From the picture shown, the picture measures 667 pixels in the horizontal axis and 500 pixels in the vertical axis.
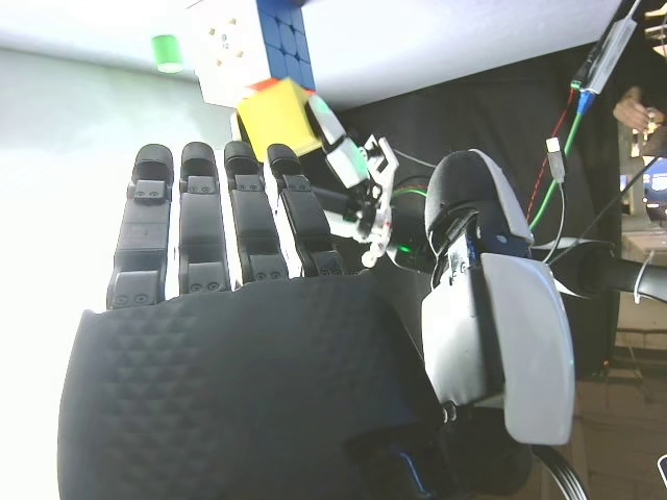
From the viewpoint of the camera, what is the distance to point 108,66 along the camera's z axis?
17.40 inches

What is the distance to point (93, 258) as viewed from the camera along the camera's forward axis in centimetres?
41.4

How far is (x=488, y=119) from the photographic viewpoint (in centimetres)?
79.5

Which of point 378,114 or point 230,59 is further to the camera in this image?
point 378,114

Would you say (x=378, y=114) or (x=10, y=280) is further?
(x=378, y=114)

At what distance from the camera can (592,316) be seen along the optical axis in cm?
100.6

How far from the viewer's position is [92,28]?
35.2 cm

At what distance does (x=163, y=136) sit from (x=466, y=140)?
0.680 metres

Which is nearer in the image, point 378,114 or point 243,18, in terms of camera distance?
point 243,18

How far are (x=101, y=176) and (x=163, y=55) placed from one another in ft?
0.569

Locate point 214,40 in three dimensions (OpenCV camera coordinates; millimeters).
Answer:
(-129, -244, 344)

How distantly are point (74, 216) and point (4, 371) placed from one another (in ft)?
0.626

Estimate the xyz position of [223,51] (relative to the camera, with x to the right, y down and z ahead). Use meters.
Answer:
(-0.118, -0.230, 0.343)

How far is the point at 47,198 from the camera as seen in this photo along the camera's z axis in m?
0.380

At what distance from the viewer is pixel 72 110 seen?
40.6 cm

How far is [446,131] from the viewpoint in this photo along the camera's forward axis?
82.3cm

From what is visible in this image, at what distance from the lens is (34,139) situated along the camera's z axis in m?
0.374

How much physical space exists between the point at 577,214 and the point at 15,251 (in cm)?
116.1

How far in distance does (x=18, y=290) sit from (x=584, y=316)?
1.313 metres

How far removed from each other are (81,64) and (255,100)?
0.900ft

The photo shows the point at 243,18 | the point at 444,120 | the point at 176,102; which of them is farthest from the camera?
the point at 444,120

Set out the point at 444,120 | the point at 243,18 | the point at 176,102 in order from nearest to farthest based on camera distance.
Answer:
the point at 243,18 → the point at 176,102 → the point at 444,120

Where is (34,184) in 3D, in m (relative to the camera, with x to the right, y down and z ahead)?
(-0.354, -0.099, 0.371)
